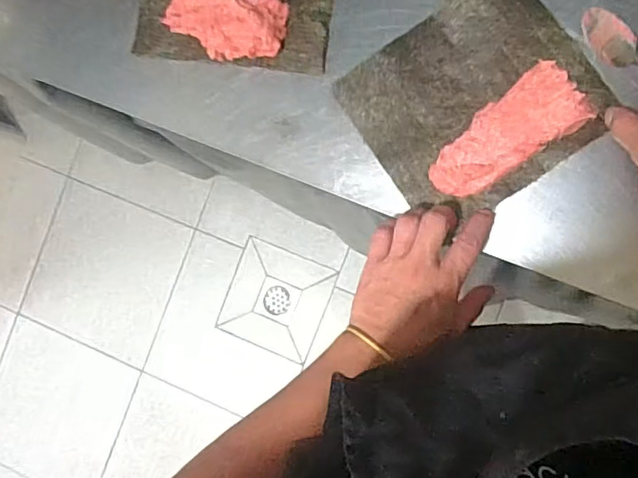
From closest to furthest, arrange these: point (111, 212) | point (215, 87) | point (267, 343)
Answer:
point (215, 87), point (267, 343), point (111, 212)

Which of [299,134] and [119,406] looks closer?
[299,134]

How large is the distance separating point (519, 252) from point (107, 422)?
148.1 centimetres

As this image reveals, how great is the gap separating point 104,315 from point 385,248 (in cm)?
127.0

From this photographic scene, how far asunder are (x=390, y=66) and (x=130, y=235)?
46.39 inches

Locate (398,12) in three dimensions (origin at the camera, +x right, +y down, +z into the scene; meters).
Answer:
(0.077, -0.212, 0.527)

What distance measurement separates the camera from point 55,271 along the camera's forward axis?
1612 millimetres

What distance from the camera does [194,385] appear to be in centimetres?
143.8

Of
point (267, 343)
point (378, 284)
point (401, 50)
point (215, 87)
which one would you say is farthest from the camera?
point (267, 343)

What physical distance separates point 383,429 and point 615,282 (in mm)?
303

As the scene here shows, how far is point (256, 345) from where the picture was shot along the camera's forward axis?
1408mm

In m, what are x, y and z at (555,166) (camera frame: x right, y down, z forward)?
(0.213, -0.065, 0.478)

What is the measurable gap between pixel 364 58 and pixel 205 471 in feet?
1.24

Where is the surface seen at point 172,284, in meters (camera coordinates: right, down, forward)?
(-0.368, 0.121, 1.504)

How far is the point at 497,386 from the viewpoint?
266mm

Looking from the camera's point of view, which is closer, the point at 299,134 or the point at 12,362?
the point at 299,134

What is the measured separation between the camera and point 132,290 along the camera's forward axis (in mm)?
1546

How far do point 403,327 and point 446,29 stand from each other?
279 millimetres

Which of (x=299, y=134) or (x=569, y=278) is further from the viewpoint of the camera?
(x=299, y=134)

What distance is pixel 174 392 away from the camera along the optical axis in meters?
1.45

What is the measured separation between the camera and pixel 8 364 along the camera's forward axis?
63.98 inches

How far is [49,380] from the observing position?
5.233 ft

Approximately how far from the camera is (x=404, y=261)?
18.00 inches
